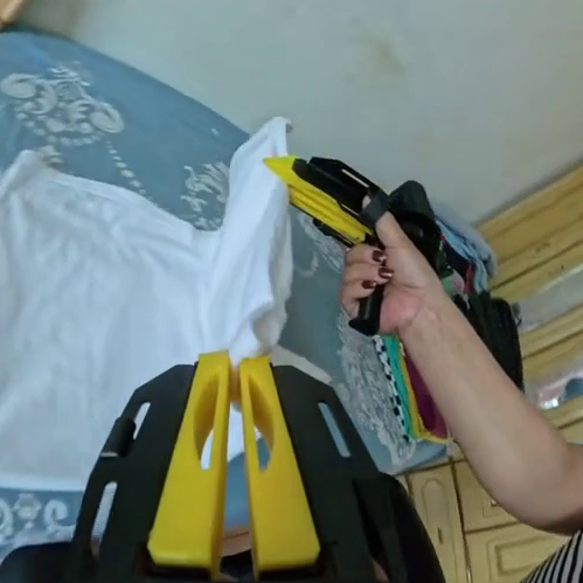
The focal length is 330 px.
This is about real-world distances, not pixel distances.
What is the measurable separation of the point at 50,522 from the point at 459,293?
2363 millimetres

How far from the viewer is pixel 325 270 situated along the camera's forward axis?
1.416 meters

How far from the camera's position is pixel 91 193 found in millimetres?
639

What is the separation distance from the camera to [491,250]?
215.1 cm

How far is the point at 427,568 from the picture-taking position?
1.959ft

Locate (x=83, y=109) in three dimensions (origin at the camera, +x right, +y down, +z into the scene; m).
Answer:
(-0.577, -0.584, 0.791)

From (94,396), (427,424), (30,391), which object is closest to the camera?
(30,391)

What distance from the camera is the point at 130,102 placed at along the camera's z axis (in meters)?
0.984

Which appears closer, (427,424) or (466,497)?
(427,424)

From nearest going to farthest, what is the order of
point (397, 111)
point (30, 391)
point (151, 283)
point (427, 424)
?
point (30, 391), point (151, 283), point (427, 424), point (397, 111)

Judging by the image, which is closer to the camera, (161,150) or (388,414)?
(161,150)

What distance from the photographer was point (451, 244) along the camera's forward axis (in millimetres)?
2240

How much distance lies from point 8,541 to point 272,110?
1856 millimetres

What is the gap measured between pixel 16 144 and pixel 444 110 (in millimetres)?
2100

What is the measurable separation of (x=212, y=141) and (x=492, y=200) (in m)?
2.448

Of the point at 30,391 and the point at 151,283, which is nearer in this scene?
the point at 30,391

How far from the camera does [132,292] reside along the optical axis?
59.5 cm

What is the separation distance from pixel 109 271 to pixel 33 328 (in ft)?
0.668

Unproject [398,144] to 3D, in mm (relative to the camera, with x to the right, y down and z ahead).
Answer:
(682, -931, 1956)

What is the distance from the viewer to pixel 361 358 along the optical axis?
125.1cm

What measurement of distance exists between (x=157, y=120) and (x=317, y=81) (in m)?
0.868

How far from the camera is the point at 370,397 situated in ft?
3.745

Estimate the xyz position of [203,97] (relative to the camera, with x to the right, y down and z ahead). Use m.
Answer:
(-0.369, -0.939, 1.411)
